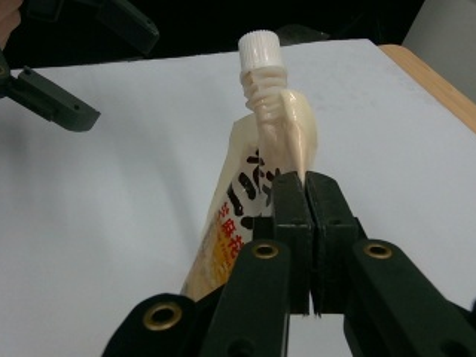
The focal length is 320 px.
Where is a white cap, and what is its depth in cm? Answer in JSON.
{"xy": [259, 43], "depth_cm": 12.7}
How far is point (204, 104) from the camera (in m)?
0.339
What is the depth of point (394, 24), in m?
1.314
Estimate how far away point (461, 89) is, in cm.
137.0
